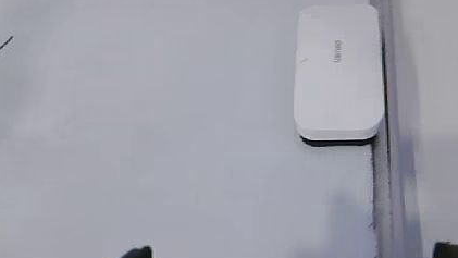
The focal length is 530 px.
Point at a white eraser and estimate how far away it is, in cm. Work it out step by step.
Position in the image: (338, 88)
Edge pixels: (296, 74), (382, 74)
Apparent size = 382 − 296 = 86 px
Actual size ≈ 6.0 cm
Distance = focal length × actual size ÷ apparent size = 530 × 6.0 ÷ 86 = 37.0 cm
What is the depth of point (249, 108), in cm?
40.3
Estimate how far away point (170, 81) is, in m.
0.43
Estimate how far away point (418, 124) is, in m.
0.40
